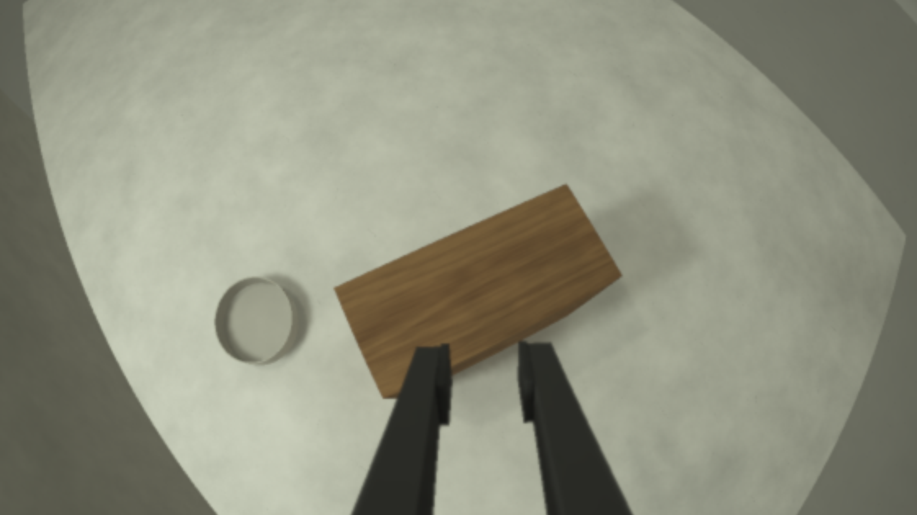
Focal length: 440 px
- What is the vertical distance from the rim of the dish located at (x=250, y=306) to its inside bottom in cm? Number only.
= 1.7
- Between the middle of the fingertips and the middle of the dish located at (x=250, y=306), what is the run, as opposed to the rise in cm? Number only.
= 19.2
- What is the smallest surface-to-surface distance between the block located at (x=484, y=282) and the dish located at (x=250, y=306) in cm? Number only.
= 6.7
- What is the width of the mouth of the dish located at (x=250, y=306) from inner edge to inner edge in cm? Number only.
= 7.8
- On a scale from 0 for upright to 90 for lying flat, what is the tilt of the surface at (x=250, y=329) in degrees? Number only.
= 90
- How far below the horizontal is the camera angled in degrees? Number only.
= 72
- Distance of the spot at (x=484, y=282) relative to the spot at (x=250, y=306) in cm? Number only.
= 24.8
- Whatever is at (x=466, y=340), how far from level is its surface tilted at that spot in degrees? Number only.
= 0
